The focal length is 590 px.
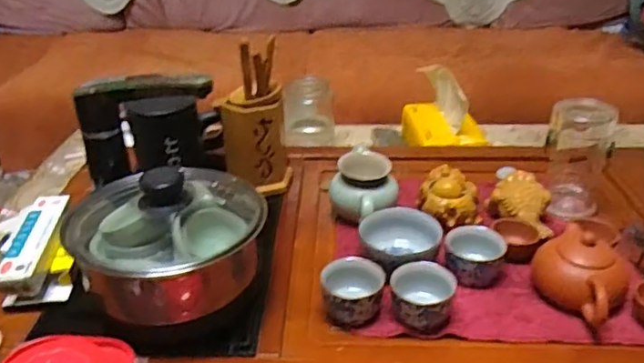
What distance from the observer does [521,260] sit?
22.87 inches

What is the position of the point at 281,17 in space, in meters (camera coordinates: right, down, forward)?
(-0.127, -0.521, 1.868)

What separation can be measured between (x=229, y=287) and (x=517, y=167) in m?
0.377

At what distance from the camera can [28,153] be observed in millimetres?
1520

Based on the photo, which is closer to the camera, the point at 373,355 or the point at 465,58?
the point at 373,355

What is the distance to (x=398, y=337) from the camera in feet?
1.690

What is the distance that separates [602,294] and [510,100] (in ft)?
3.460

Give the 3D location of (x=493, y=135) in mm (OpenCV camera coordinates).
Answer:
(292, -79, 1005)

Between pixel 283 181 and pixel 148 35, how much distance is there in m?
1.290

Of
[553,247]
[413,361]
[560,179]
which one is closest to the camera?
[413,361]

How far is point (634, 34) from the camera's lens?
5.697ft

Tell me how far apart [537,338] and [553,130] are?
0.256 m

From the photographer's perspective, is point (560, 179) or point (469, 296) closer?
point (469, 296)

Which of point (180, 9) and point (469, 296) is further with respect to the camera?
point (180, 9)

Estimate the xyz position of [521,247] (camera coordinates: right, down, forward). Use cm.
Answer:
(19.9, 6.6, 58.8)

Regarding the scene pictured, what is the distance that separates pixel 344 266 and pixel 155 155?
0.297 meters

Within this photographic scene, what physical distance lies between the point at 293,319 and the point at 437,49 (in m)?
1.283

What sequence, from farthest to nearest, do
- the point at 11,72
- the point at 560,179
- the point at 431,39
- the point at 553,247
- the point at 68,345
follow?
the point at 431,39 > the point at 11,72 > the point at 560,179 > the point at 553,247 > the point at 68,345

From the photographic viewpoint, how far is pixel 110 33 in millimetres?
1826

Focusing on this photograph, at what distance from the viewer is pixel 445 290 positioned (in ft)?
1.704

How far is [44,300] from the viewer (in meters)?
0.538

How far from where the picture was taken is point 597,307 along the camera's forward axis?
493 millimetres

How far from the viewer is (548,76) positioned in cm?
148.8
